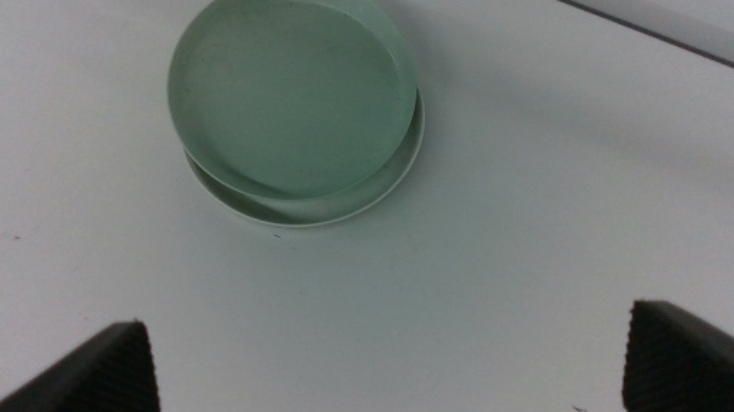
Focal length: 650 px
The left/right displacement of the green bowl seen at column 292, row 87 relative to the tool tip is 6.6 centimetres left.
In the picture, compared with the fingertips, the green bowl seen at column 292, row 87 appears higher.
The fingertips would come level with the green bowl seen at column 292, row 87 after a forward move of 41.9 centimetres.
